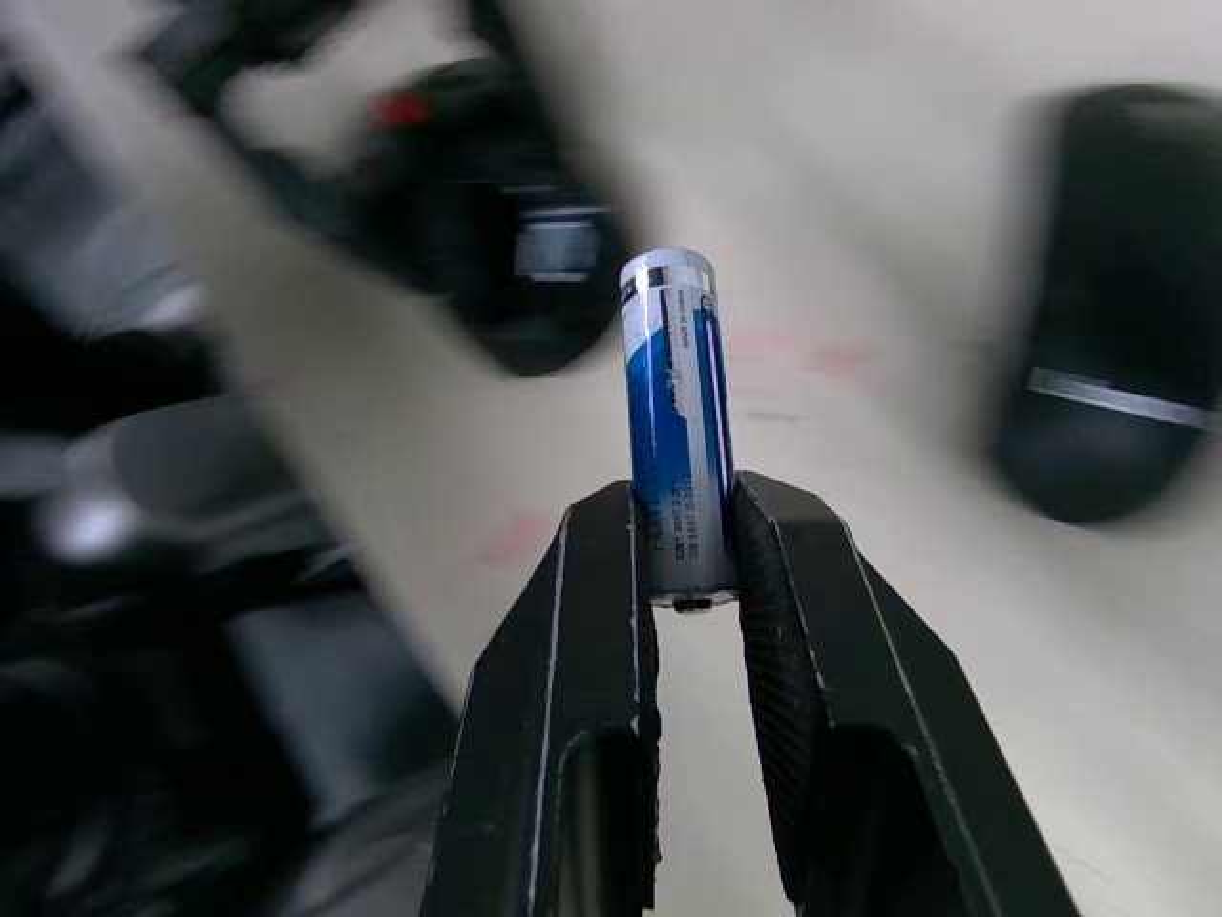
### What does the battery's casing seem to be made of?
It seems to be metal with a printed, shiny wrapper.

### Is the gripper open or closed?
It's partly closed, with its jaws gripping a battery.

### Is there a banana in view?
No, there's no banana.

